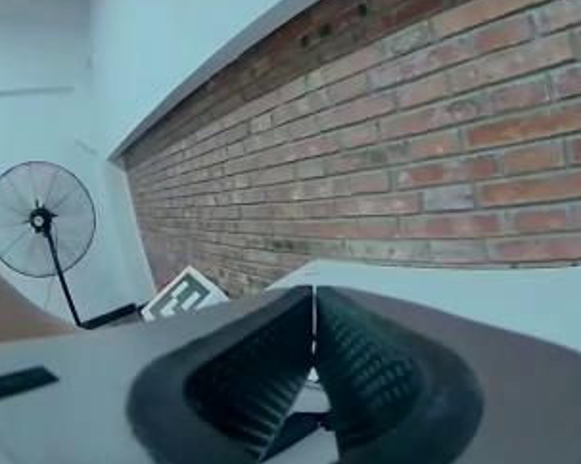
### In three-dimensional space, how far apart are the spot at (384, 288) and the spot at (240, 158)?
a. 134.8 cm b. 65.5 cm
b.

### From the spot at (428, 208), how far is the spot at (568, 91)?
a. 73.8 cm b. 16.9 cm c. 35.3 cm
c.

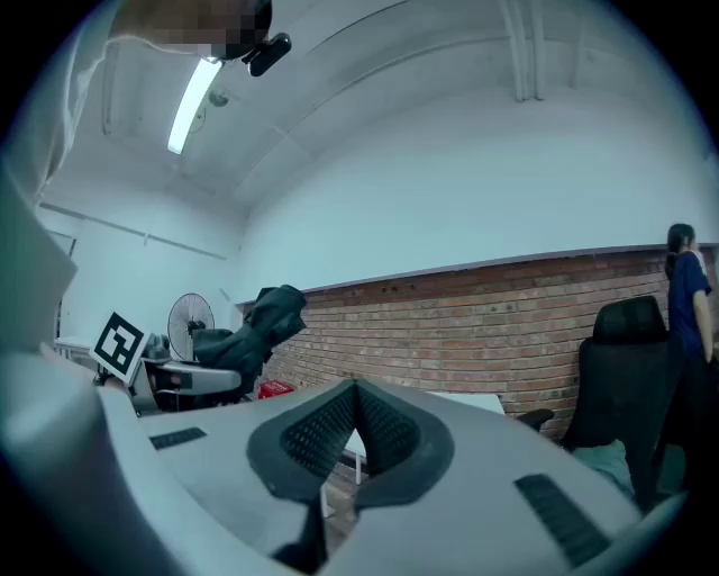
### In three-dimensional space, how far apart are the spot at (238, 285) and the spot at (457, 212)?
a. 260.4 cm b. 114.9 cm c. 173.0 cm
a.

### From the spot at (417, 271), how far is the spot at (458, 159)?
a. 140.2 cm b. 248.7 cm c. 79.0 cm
c.

